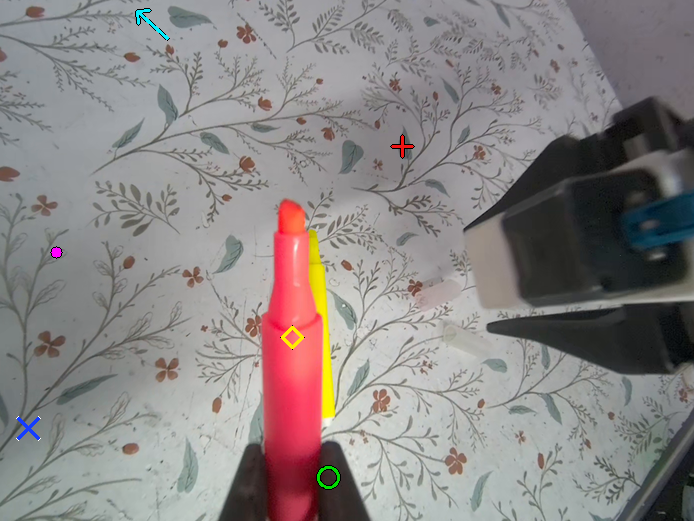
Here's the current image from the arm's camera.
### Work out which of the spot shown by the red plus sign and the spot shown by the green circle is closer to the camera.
The spot shown by the green circle

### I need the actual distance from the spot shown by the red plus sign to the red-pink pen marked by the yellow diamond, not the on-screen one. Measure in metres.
0.274 m

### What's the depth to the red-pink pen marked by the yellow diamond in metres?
0.075 m

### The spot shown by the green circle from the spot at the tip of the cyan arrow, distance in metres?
0.306 m

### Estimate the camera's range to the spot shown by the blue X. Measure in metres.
0.147 m

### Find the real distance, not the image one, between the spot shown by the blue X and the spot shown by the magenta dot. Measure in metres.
0.089 m

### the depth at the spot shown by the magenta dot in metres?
0.171 m

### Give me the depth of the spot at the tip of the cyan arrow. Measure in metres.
0.230 m

